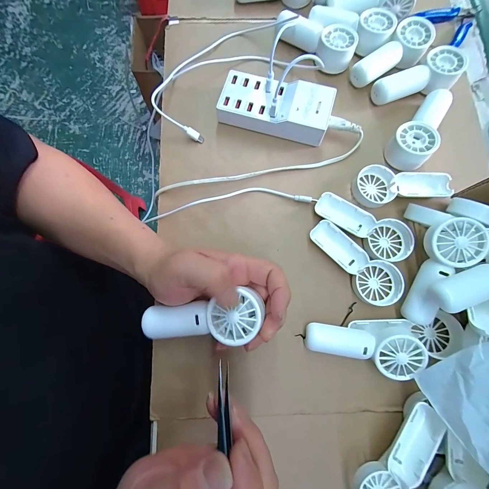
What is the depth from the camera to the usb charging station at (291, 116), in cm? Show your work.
Opposite edges: (221, 91), (329, 119)
Actual size across the line of sight: about 13.9 cm
Size in the image = sqrt((329 - 221)^2 + (119 - 91)^2) = 112 px
Focal length: about 250 px
Distance from the camera = focal length * actual size / size in the image = 250 * 13.9 / 112 = 31.0 cm
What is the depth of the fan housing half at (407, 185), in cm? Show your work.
Opposite edges: (351, 190), (450, 176)
Actual size across the line of sight: about 11.9 cm
Size in the image = sqrt((450 - 351)^2 + (190 - 176)^2) = 100 px
Distance from the camera = focal length * actual size / size in the image = 250 * 11.9 / 100 = 29.8 cm
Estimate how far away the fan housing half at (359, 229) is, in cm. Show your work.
Opposite edges: (314, 209), (413, 249)
Actual size across the line of sight: about 12.2 cm
Size in the image = sqrt((413 - 314)^2 + (249 - 209)^2) = 107 px
Distance from the camera = focal length * actual size / size in the image = 250 * 12.2 / 107 = 28.5 cm
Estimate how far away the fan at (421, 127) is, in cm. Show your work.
Opposite edges: (452, 94), (389, 165)
Actual size across the line of sight: about 11.5 cm
Size in the image = sqrt((452 - 389)^2 + (165 - 94)^2) = 95 px
Distance from the camera = focal length * actual size / size in the image = 250 * 11.5 / 95 = 30.3 cm
